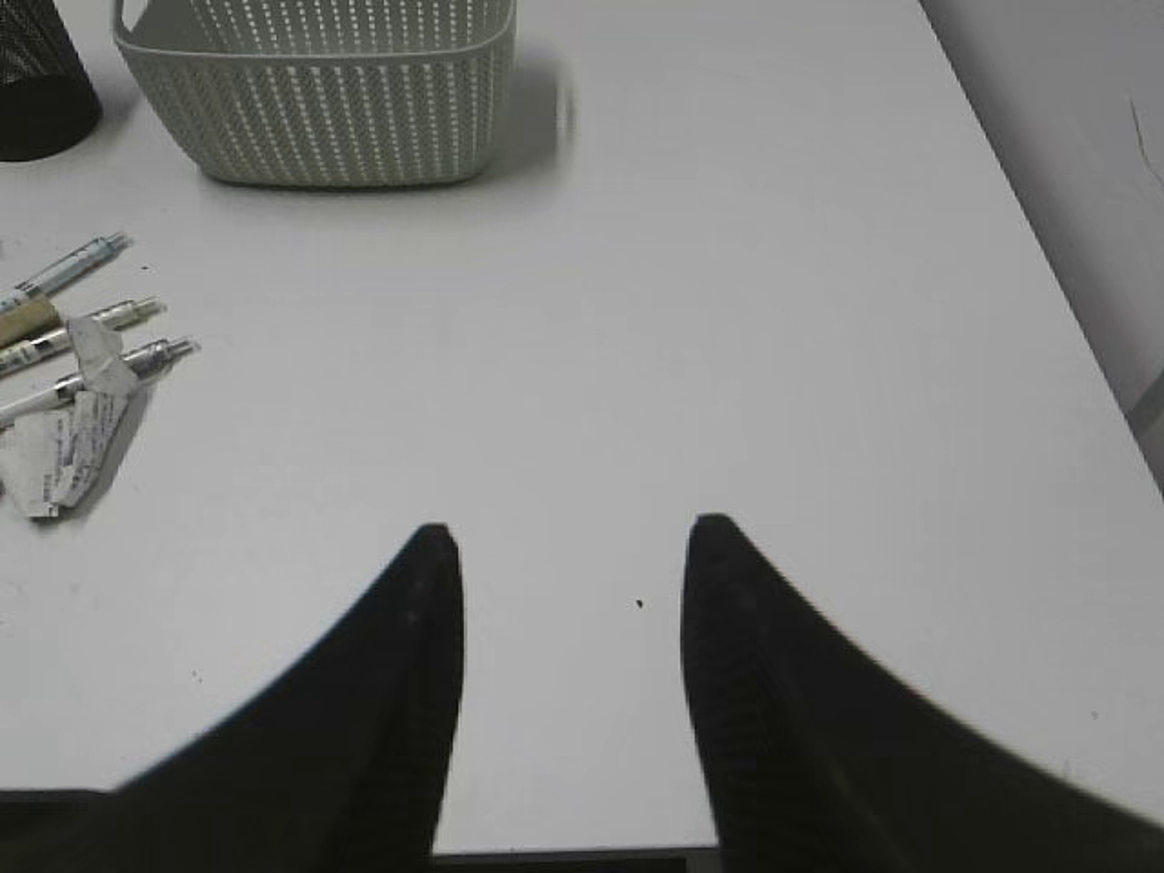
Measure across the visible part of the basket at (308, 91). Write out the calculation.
Real size ≈ 18.6 cm
Edge pixels: (146, 94), (506, 94)
Size in pixels = 506 - 146 = 360 px
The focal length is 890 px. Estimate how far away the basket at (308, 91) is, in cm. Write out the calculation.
Depth = focal length · real size / size in pixels = 890 · 18.6 / 360 = 46.0 cm
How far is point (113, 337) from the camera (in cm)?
44.3
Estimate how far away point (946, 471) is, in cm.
39.7
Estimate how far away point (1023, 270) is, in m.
0.473
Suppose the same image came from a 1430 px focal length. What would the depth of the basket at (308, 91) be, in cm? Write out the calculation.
Depth = focal length · real size / size in pixels = 1430 · 18.6 / 360 = 73.9 cm
